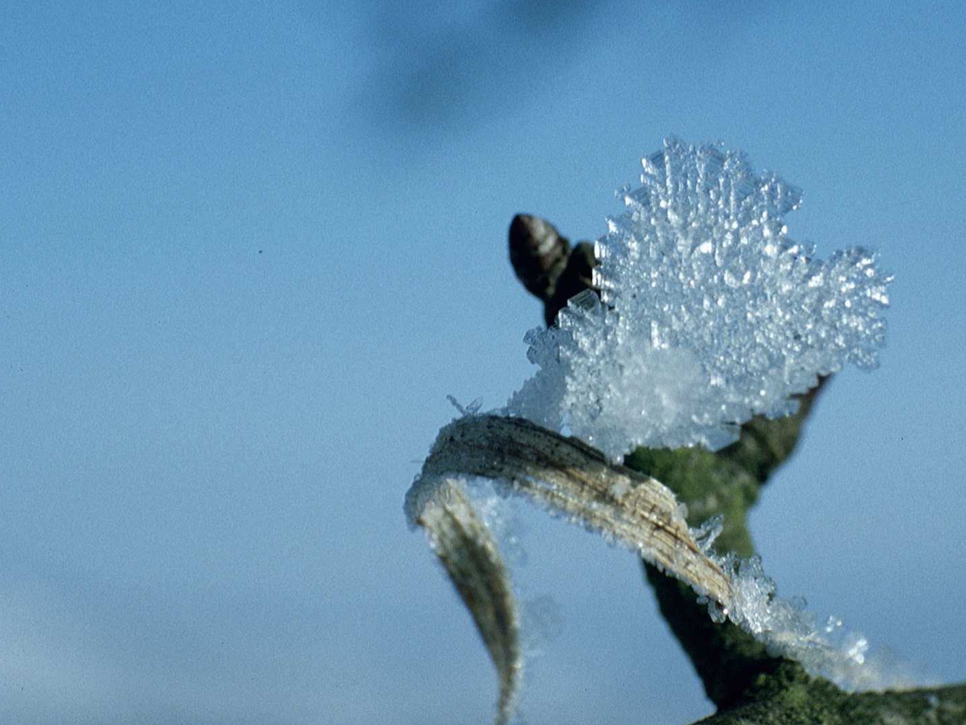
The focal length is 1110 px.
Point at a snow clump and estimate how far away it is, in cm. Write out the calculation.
Location: (699, 312)
Edges: (509, 414), (858, 247)
Size in pixels = sqrt((858 - 509)^2 + (414 - 247)^2) = 387 px
Actual size ≈ 2.2 cm
Distance = focal length * actual size / size in pixels = 1110 * 2.2 / 387 = 6.3 cm
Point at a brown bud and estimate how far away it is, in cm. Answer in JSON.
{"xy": [536, 255], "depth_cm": 8.1}
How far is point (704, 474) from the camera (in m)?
0.10
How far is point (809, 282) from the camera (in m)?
0.06
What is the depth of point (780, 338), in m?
0.06
